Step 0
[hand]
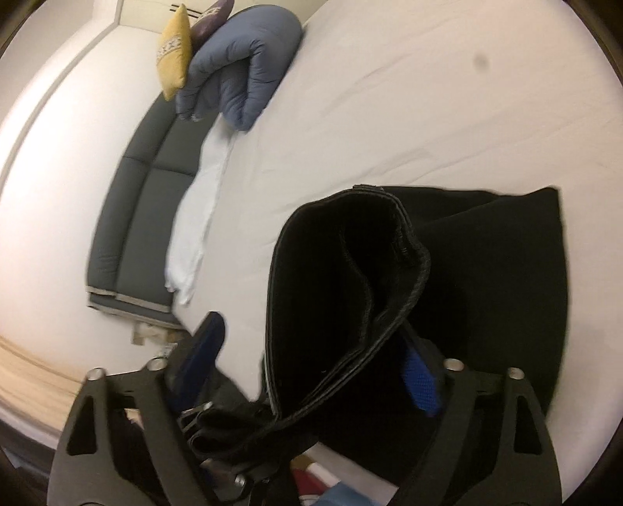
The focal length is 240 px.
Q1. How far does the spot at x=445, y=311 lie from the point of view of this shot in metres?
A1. Around 0.15 m.

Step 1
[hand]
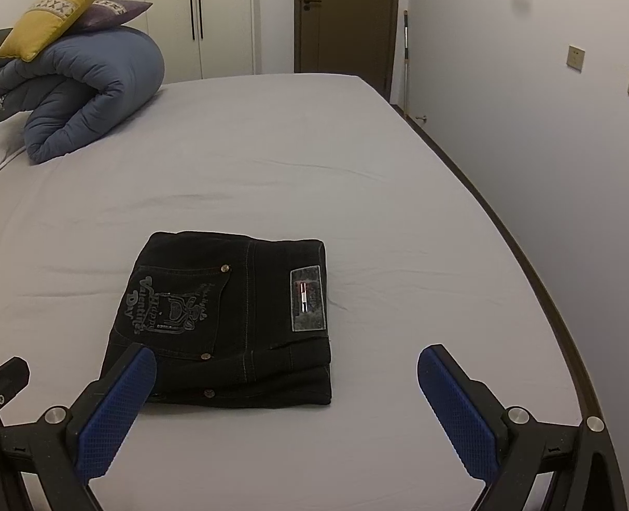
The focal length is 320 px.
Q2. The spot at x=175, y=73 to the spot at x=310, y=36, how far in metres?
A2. Around 1.37 m.

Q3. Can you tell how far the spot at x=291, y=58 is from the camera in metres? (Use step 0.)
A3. Around 0.78 m.

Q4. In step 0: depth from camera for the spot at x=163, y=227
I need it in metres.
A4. Around 1.52 m.

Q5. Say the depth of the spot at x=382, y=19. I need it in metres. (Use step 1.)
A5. Around 2.54 m.

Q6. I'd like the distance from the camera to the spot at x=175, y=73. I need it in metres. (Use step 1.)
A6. Around 2.52 m.

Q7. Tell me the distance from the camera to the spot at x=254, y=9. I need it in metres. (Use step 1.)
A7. Around 2.32 m.

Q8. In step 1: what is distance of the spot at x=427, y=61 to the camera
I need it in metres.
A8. Around 2.40 m.

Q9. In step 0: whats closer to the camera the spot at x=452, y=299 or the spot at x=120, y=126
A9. The spot at x=452, y=299.

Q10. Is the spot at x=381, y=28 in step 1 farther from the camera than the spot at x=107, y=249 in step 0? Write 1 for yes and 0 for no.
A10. 1

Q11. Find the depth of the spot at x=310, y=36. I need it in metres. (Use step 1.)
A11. Around 2.63 m.

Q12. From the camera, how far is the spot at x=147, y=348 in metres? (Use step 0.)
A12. Around 1.40 m.

